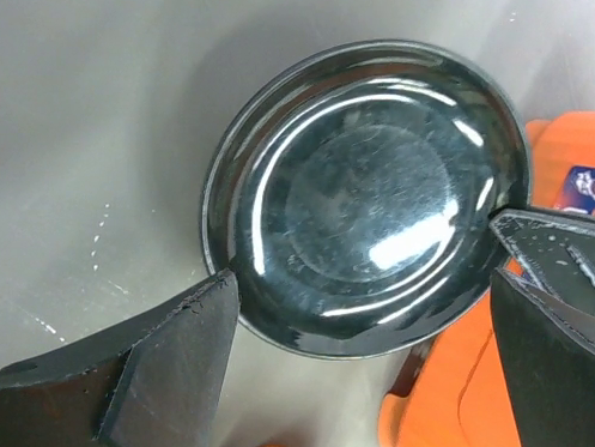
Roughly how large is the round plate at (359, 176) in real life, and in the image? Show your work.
Physical span ≈ 14.4 cm
Edges: (303, 352), (423, 44)
Apparent span = sqrt((423 - 303)^2 + (352 - 44)^2) = 331 px
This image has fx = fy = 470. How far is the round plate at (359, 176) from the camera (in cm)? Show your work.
Depth = focal length * physical span / apparent span = 470 * 14.4 / 331 = 20.4 cm
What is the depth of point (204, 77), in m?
0.205
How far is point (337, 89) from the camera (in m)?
0.185
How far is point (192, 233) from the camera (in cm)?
21.8
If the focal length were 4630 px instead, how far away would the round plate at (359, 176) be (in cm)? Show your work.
Depth = focal length * physical span / apparent span = 4630 * 14.4 / 331 = 201.4 cm
